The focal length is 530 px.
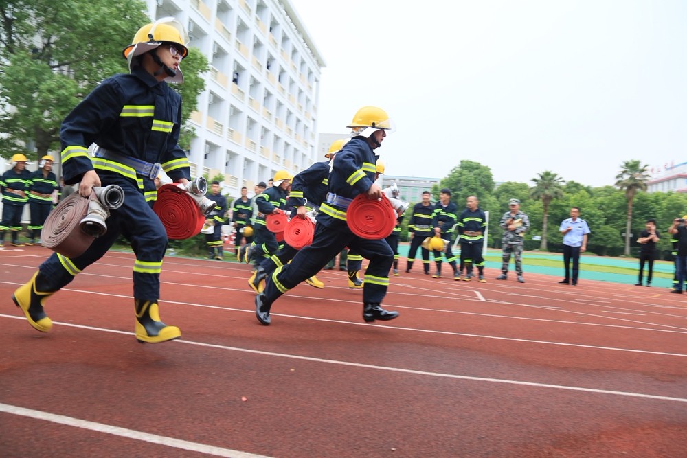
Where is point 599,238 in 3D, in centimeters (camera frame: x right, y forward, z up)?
(3053, 6322, -115)

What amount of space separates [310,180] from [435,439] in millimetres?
4396

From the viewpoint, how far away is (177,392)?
10.2 ft

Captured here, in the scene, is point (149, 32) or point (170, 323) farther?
point (170, 323)

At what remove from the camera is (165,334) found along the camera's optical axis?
362cm

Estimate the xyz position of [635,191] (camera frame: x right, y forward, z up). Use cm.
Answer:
(3727, 6756, 482)

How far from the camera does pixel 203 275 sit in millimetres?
9875

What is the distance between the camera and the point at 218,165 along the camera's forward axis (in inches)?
1280

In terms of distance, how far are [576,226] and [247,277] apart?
935cm

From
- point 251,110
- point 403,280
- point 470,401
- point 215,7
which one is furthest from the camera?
point 251,110

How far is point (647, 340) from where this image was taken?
6.07 meters

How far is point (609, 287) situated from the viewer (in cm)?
1658

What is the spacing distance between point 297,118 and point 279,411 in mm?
49094

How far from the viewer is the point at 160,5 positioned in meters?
25.8

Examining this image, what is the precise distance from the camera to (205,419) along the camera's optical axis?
108 inches

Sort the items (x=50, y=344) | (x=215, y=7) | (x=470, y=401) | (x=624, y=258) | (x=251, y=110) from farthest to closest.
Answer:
1. (x=624, y=258)
2. (x=251, y=110)
3. (x=215, y=7)
4. (x=50, y=344)
5. (x=470, y=401)

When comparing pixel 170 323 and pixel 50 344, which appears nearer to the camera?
pixel 50 344

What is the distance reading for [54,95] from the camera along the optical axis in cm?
1367

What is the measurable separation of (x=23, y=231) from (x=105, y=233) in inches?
603

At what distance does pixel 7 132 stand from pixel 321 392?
15.4m

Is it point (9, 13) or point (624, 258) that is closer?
point (9, 13)

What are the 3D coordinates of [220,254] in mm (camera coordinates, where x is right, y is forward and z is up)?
(-3471, 15000, -719)

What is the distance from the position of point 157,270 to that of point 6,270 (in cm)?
588
